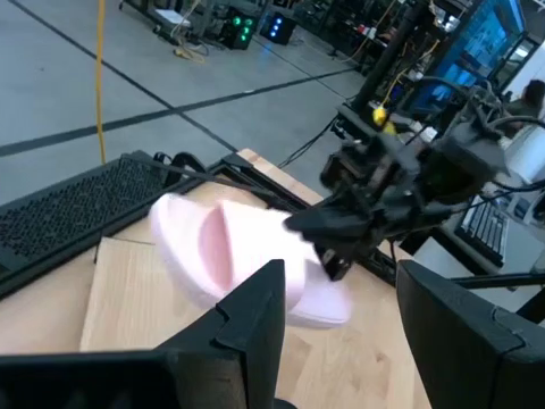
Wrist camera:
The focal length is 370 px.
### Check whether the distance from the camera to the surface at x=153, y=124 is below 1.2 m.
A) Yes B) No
B)

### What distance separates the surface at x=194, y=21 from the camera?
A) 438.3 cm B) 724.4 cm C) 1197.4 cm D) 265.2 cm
A)

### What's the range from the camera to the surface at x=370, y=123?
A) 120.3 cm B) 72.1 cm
A)

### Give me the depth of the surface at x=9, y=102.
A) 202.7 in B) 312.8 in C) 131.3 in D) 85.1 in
D)

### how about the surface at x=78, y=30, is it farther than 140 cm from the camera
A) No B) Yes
B)

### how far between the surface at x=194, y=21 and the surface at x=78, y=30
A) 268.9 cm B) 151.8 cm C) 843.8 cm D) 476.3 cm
B)

